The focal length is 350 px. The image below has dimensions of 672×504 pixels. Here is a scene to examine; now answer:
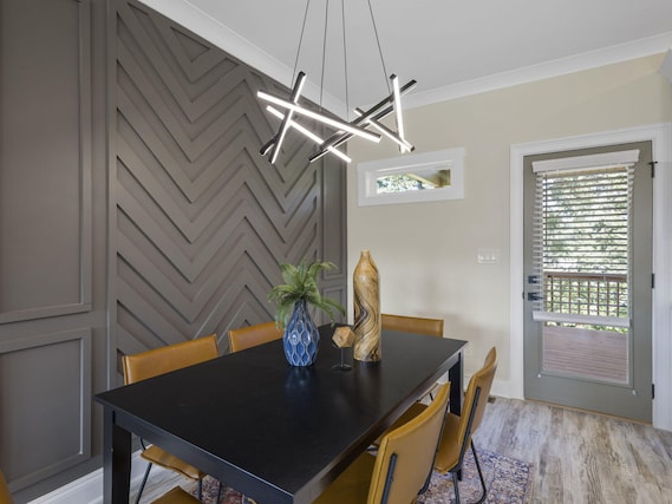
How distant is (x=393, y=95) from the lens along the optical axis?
4.79 feet

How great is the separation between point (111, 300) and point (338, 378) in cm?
132

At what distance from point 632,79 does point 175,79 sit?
336cm

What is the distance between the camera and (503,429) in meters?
2.65

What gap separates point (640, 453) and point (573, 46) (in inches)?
116

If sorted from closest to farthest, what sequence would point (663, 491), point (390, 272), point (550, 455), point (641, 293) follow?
point (663, 491)
point (550, 455)
point (641, 293)
point (390, 272)

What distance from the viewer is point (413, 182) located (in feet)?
12.2

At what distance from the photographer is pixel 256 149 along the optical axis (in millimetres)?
2830

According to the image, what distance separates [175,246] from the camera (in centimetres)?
222

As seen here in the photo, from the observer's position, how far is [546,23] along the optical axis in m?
2.46

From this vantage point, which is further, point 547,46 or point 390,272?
point 390,272

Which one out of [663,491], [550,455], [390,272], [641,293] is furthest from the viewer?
[390,272]

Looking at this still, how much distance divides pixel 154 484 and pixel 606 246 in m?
3.57

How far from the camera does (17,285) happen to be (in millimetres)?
1571

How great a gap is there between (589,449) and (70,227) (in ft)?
11.2

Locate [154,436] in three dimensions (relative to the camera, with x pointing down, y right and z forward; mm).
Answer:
(572, -565, 1086)

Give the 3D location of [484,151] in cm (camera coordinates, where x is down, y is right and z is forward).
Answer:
(-93, 138, 329)

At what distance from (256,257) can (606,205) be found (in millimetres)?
2817

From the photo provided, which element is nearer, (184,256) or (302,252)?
(184,256)

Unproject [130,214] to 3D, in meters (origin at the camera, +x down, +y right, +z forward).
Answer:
(-0.22, -1.17, 1.99)

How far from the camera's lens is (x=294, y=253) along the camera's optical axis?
327 cm

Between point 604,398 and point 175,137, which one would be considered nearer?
point 175,137

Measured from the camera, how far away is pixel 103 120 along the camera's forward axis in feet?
6.13
